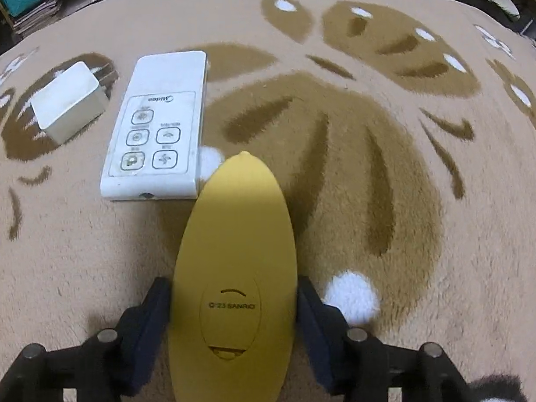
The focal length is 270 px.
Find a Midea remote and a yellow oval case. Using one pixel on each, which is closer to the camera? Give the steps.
Midea remote: pixel (158, 129), depth ≈ 13.6 cm
Yellow oval case: pixel (232, 274), depth ≈ 10.9 cm
Compare the depths: 10.9 < 13.6
Answer: yellow oval case
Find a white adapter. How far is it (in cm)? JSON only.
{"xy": [70, 103], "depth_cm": 14.7}
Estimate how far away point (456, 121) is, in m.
0.144
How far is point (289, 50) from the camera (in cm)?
17.4
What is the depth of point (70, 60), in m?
0.199
